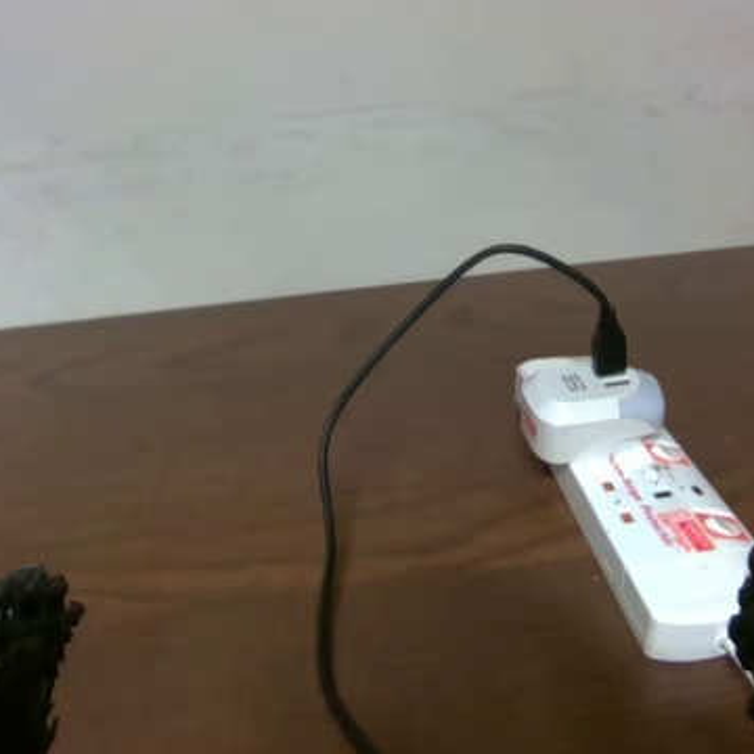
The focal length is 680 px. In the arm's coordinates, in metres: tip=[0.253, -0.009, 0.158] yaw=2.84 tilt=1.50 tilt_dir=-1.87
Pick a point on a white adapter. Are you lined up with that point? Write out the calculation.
White adapter: pixel (579, 398)
Going straight down, the gripper lands: below the picture
Error right in the picture ≈ 0.086 m
Error up in the picture ≈ 0.224 m
Picture right, in the arm's axes = (cos(yaw), sin(yaw)) = (cos(2.84), sin(2.84)) = (-0.955, 0.297)
Picture up, in the arm's axes = (-sin(yaw), cos(yaw)) = (-0.297, -0.955)
Move = error right × picture right + error up × picture up = 0.086 × (-0.955, 0.297) + 0.224 × (-0.297, -0.955) = (-0.149, -0.188) m
New position = tip + move = (0.253, -0.009) + (-0.149, -0.188) = (0.104, -0.197) m
Distance to move = √((-0.149)² + (-0.188)²) = 0.240 m
Lined up (within 0.02 m)? 0.240 ≥ 0.02, so no
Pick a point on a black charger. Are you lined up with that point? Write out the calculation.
Black charger: pixel (610, 344)
Going straight down, the gripper lands: below the picture
Error right in the picture ≈ 0.106 m
Error up in the picture ≈ 0.241 m
Picture right, in the arm's axes = (cos(yaw), sin(yaw)) = (cos(2.84), sin(2.84)) = (-0.955, 0.297)
Picture up, in the arm's axes = (-sin(yaw), cos(yaw)) = (-0.297, -0.955)
Move = error right × picture right + error up × picture up = 0.106 × (-0.955, 0.297) + 0.241 × (-0.297, -0.955) = (-0.173, -0.199) m
New position = tip + move = (0.253, -0.009) + (-0.173, -0.199) = (0.080, -0.208) m
Distance to move = √((-0.173)² + (-0.199)²) = 0.264 m
Lined up (within 0.02 m)? 0.264 ≥ 0.02, so no
